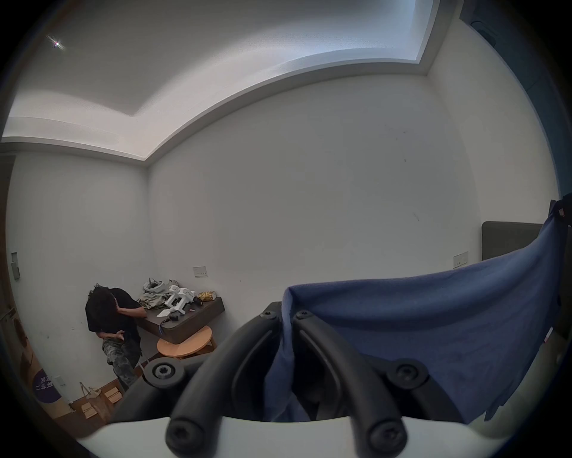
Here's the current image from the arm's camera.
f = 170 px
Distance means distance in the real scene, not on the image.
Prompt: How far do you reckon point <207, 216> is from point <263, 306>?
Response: 86.2cm

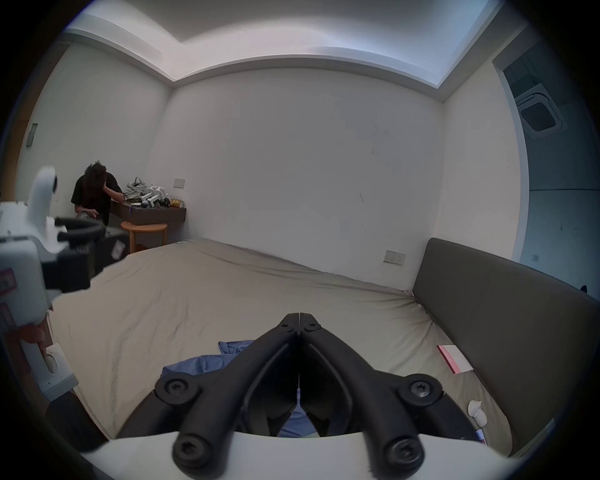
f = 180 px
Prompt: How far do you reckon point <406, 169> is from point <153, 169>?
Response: 273.8cm

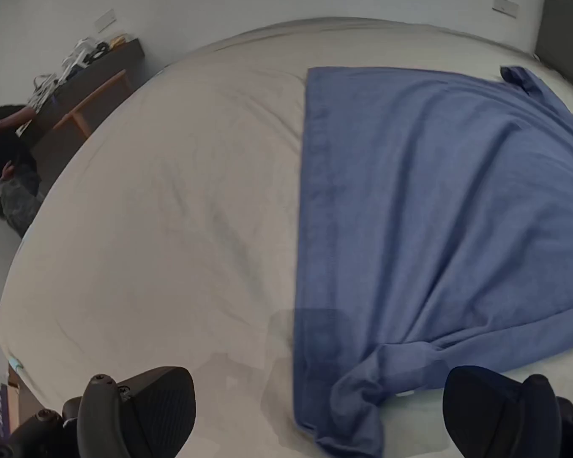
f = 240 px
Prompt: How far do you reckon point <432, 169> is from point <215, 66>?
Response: 63.3cm

